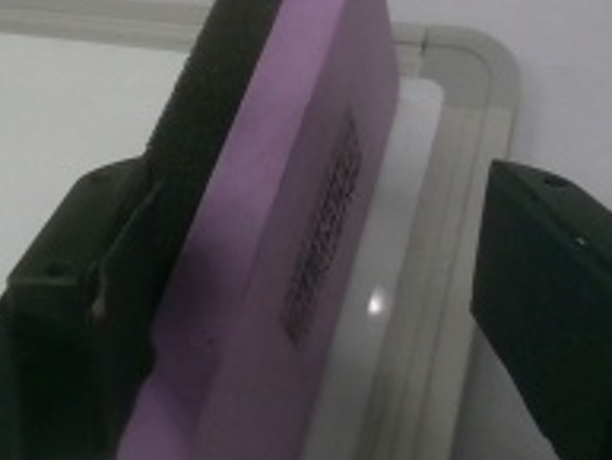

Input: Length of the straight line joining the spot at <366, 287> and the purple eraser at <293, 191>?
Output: The distance is about 0.069 m.
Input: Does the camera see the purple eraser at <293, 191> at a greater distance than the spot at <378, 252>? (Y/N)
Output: N.
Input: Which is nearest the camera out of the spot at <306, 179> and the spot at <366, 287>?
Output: The closer one is the spot at <306, 179>.
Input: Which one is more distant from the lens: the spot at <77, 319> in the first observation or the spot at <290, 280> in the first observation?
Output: The spot at <290, 280> in the first observation is farther.
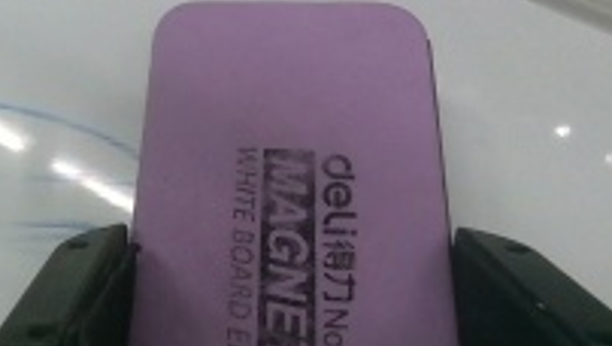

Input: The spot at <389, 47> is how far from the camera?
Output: It's 0.105 m away.
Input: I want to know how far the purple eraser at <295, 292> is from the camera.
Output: I'd say 0.085 m.
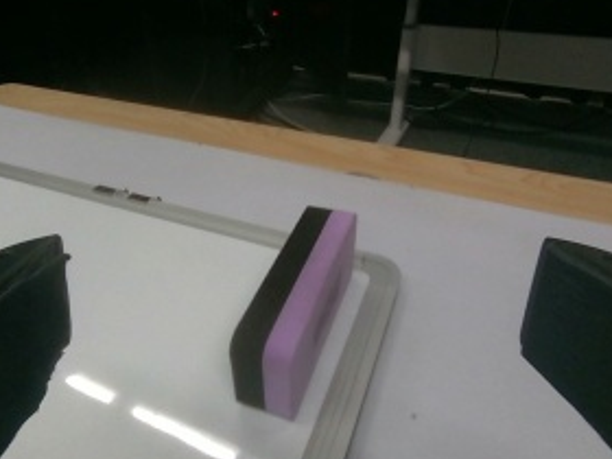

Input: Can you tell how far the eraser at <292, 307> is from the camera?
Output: Somewhere near 0.212 m.
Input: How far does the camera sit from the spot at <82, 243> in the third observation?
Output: Roughly 0.314 m from the viewpoint.
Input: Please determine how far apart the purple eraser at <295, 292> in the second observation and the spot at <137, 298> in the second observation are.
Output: approx 0.021 m
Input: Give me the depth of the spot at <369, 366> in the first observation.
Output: Estimated at 0.146 m.
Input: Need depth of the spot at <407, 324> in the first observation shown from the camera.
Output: It's about 0.148 m away.
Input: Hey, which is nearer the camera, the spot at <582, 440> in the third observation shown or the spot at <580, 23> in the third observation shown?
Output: Looks like the spot at <582, 440> in the third observation shown.
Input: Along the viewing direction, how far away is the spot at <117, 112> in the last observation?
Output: I'd estimate 0.552 m.
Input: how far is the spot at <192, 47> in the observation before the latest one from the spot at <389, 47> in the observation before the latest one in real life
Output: It comes to 0.030 m.
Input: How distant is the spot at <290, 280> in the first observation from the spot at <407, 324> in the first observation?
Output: roughly 0.062 m
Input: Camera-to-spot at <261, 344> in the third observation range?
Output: Close to 0.197 m.
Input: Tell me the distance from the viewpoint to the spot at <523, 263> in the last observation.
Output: 0.324 m.
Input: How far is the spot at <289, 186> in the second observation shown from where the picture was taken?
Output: It's about 0.093 m away.
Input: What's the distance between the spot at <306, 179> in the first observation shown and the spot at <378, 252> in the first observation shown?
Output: They're about 0.068 m apart.
